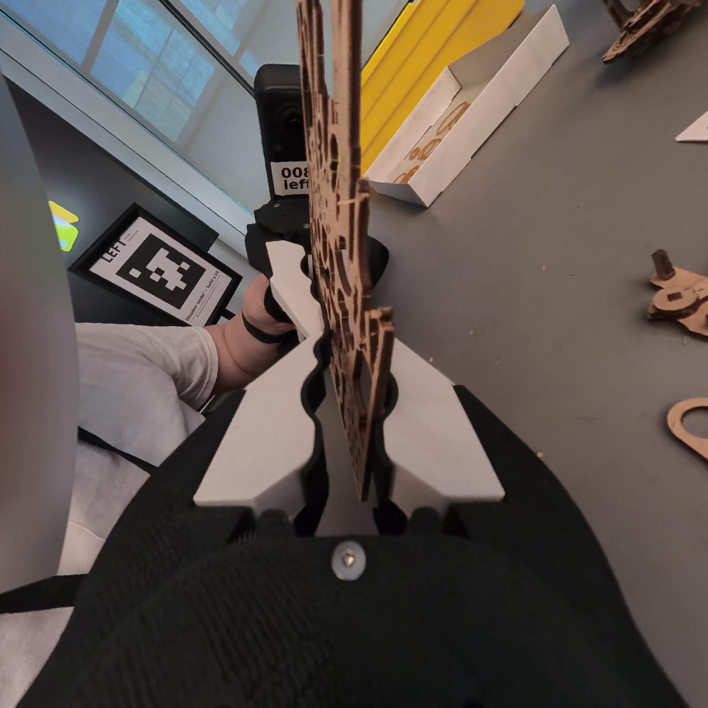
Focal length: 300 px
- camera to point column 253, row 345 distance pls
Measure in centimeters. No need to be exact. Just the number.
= 42
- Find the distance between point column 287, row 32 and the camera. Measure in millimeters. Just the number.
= 2077
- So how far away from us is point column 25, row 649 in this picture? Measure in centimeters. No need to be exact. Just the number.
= 18
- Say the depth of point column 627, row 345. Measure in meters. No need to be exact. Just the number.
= 0.11
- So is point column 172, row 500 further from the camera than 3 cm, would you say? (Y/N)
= Y
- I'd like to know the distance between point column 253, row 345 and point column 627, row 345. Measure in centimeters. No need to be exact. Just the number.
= 39
